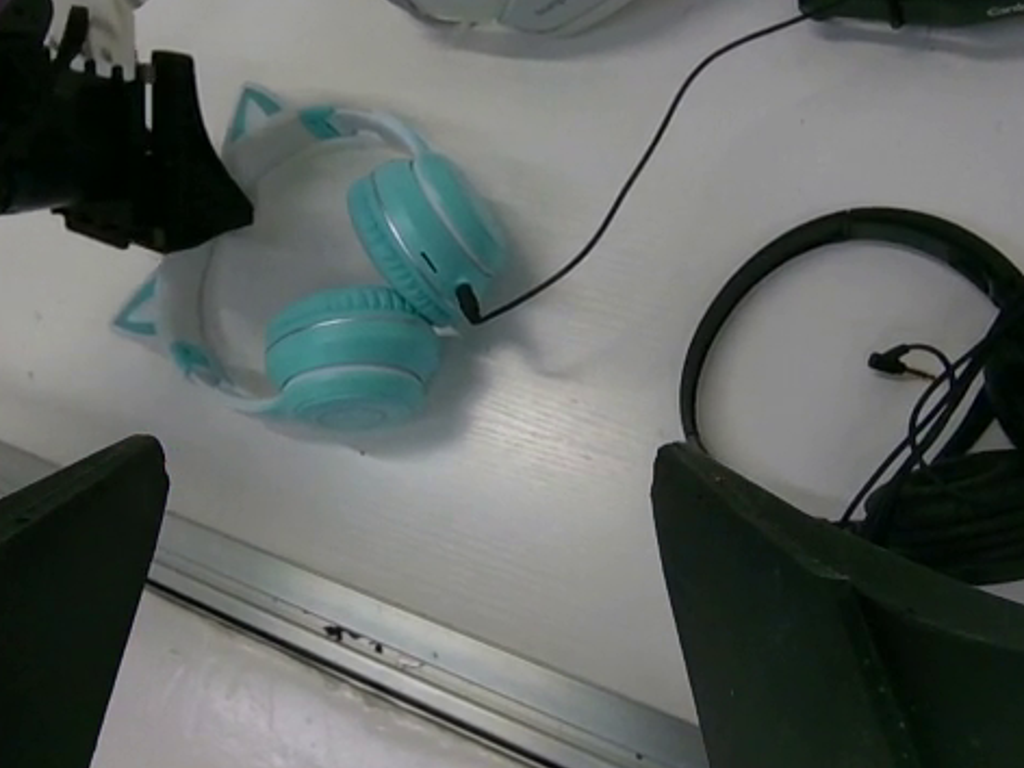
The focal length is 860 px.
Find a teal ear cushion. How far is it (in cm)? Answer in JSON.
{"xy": [354, 354], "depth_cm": 38.4}
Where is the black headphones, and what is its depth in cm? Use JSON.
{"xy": [986, 517], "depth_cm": 29.3}
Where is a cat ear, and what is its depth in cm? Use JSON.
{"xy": [257, 105], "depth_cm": 51.9}
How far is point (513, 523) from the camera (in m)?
0.413
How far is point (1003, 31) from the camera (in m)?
0.392
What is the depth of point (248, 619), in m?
0.451
